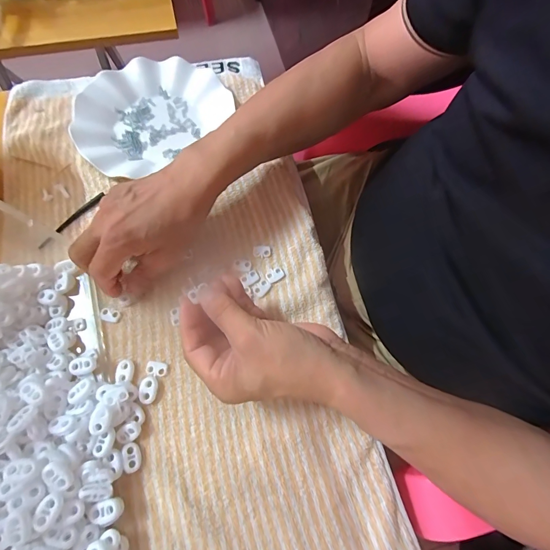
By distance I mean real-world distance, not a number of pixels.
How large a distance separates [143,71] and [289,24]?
38.45 inches

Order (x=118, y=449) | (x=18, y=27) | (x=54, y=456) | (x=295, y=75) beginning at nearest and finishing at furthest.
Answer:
(x=54, y=456) < (x=118, y=449) < (x=295, y=75) < (x=18, y=27)

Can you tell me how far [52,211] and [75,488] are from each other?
0.886 ft

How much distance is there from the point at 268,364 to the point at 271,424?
0.094 metres

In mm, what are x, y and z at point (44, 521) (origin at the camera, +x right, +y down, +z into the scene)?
(-158, 168, 231)

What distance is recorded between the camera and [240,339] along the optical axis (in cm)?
23.9

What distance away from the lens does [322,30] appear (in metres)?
1.207

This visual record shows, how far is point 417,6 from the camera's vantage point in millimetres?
283

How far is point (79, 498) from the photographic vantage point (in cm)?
24.7

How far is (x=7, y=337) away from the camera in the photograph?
0.291 metres

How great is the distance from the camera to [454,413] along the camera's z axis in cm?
24.7

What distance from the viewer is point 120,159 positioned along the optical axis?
1.260 ft

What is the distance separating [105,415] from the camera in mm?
272

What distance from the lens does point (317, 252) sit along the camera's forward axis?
14.05 inches

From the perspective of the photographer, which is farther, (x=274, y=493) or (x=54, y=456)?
(x=274, y=493)

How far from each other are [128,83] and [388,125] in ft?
1.154

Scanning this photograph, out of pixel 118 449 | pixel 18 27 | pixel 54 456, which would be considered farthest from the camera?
pixel 18 27

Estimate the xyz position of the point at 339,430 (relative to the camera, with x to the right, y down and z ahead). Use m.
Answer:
(0.056, 0.136, 0.296)

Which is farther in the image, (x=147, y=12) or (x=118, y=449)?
(x=147, y=12)

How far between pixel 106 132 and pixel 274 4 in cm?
101.3

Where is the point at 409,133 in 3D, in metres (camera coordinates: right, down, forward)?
(0.193, -0.203, 0.485)

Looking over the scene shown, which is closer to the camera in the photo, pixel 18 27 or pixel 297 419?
pixel 297 419

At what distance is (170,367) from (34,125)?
0.342 meters
